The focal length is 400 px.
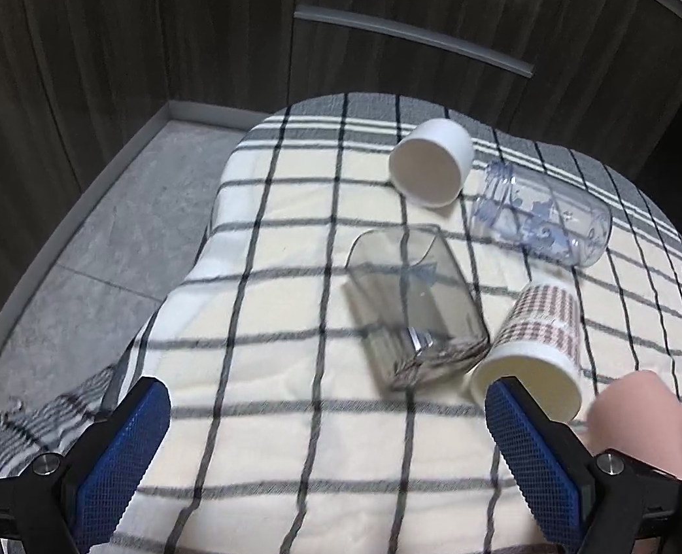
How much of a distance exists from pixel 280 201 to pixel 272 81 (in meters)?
0.81

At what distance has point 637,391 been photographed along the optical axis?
17.1 centimetres

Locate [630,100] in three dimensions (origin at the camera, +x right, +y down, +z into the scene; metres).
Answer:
(0.743, -0.441, 0.751)

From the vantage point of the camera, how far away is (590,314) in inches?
12.33

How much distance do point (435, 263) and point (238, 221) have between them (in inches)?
6.38

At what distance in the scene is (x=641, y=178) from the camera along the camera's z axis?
2.804ft

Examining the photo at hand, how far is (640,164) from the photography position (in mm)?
874

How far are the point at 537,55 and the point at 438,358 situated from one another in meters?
0.89

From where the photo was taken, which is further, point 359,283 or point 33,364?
point 33,364

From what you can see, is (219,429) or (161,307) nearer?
(219,429)

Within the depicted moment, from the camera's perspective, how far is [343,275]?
0.973 ft

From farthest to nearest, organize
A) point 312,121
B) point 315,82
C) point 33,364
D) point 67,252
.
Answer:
point 315,82 → point 67,252 → point 33,364 → point 312,121

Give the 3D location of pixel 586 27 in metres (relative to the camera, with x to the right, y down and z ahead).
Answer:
(0.568, -0.563, 0.659)

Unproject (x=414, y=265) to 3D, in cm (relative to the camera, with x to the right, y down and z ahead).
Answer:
(4.5, -0.7, 24.1)

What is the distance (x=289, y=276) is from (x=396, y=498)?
0.17m

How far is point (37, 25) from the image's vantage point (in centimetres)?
46.9

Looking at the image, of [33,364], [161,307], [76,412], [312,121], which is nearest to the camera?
[76,412]

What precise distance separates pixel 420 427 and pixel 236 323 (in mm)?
138

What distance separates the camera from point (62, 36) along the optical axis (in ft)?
1.80

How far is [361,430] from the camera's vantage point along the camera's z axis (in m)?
0.23

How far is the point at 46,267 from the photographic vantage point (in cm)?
75.8

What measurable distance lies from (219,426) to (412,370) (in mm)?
118

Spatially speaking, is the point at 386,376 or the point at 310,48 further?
the point at 310,48
